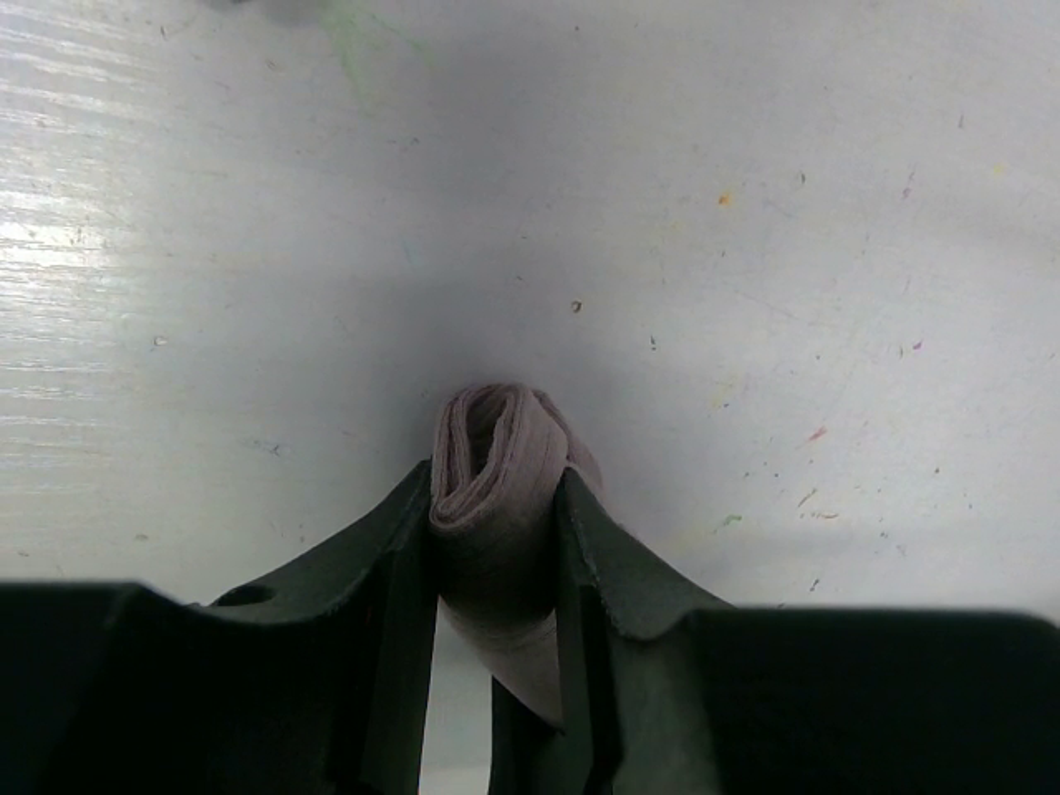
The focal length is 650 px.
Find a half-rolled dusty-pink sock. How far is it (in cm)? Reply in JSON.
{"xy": [505, 446], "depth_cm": 13.5}
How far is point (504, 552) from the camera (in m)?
0.127
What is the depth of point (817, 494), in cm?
22.5
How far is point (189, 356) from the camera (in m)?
0.129
